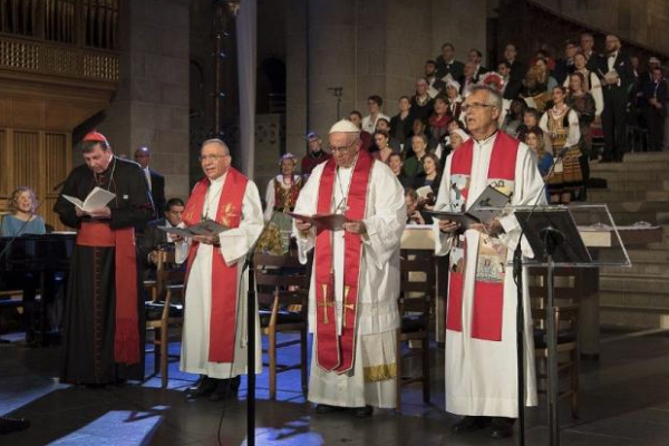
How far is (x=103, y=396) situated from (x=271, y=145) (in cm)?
1196

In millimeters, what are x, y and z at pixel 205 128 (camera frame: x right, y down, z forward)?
(-2359, -1726, 19594)

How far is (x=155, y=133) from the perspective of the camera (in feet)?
49.6

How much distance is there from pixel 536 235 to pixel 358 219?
2.04m

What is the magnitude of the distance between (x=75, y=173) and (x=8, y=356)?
84.7 inches

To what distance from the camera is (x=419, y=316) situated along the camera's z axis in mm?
7125

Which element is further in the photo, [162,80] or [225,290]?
[162,80]

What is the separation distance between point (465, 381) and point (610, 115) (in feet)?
28.9

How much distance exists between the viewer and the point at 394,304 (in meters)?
6.68

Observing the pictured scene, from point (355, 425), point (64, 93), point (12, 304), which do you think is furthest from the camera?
point (64, 93)

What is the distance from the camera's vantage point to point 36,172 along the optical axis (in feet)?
45.2

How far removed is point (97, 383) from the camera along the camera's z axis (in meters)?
7.46

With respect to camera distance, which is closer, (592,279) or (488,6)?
(592,279)

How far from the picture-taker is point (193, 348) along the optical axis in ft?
23.5

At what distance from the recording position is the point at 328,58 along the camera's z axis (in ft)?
59.2

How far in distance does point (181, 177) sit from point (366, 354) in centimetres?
943

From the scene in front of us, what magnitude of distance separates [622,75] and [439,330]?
19.8 ft

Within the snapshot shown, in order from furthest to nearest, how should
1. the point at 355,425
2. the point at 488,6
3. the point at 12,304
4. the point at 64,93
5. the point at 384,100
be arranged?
the point at 488,6 > the point at 384,100 > the point at 64,93 > the point at 12,304 > the point at 355,425

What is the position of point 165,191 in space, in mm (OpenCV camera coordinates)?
(-2402, -452, 15211)

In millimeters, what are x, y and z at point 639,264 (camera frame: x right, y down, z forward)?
(3413, 468, 11969)

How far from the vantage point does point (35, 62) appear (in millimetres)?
13273

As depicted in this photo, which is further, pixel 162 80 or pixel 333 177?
pixel 162 80

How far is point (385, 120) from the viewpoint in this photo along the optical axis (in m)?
14.3
